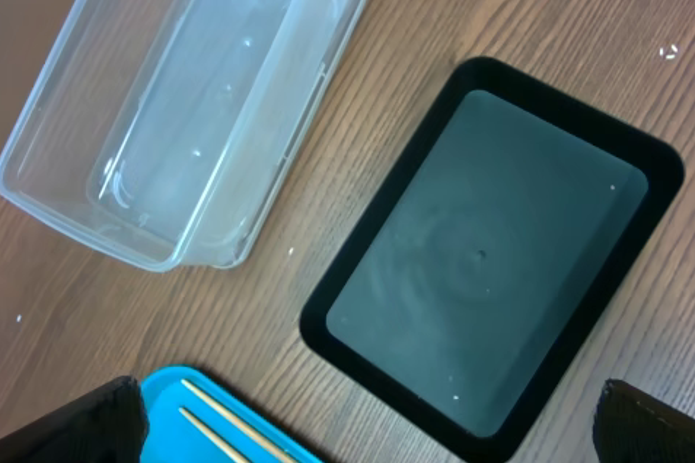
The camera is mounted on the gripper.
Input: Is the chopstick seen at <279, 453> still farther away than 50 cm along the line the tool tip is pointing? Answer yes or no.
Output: no
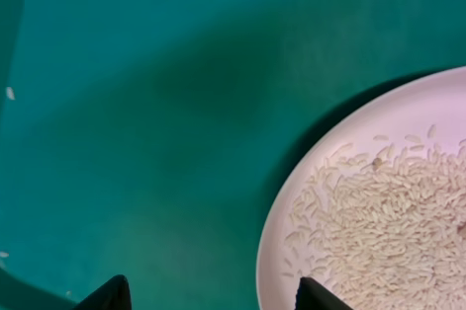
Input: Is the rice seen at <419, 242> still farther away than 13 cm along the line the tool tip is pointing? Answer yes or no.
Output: no
